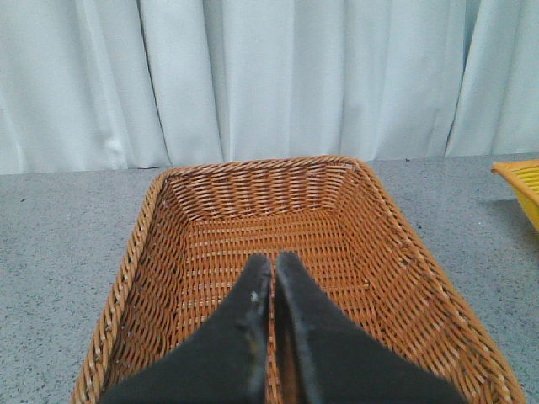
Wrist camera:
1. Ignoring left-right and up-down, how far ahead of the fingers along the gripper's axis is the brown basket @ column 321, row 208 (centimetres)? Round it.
35 cm.
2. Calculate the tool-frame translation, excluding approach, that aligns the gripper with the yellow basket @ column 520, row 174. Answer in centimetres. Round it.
Right: 28 cm, down: 8 cm.
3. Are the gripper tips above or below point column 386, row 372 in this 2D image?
Above.
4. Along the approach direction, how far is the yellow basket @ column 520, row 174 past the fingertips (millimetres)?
339 mm.
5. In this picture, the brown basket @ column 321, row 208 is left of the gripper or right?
Right.
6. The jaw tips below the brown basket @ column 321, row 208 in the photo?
Yes.
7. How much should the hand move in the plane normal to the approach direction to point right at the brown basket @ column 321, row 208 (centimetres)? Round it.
Right: 7 cm, down: 13 cm.
